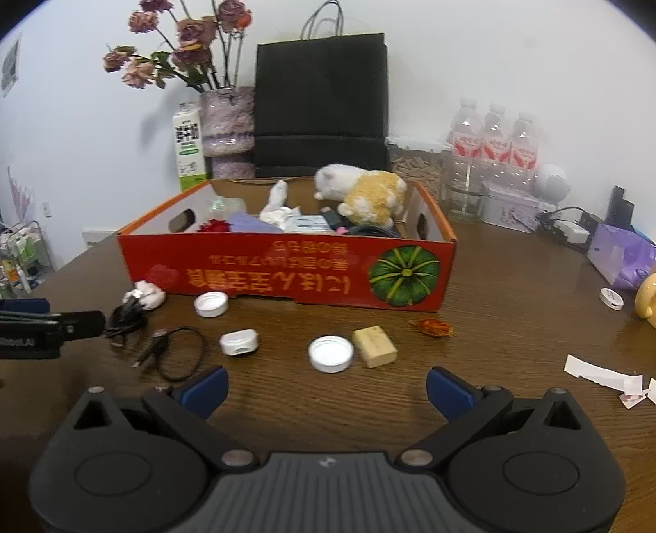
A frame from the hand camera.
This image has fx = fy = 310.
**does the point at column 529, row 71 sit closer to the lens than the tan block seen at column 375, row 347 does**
No.

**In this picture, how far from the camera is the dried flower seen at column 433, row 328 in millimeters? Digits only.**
234

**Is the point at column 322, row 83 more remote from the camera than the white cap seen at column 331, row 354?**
Yes.

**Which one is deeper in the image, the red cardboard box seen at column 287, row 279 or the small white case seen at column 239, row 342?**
red cardboard box

